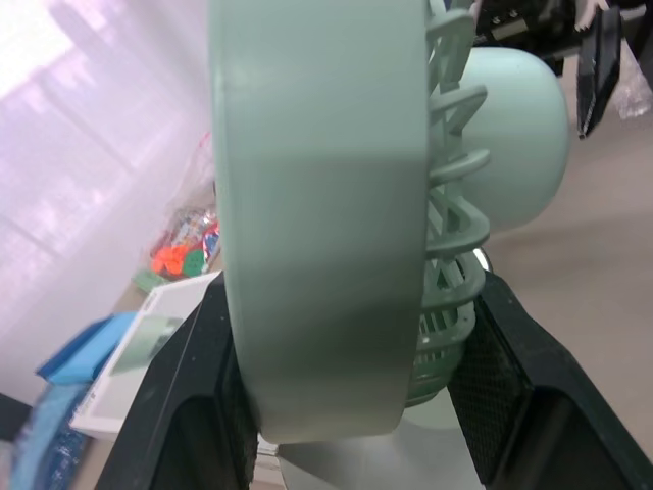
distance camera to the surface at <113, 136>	849 mm.
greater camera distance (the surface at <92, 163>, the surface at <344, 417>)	The surface at <92, 163>.
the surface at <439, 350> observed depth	67 mm.
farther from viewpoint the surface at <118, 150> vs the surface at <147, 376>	The surface at <118, 150>.
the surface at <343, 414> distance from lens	69 mm.
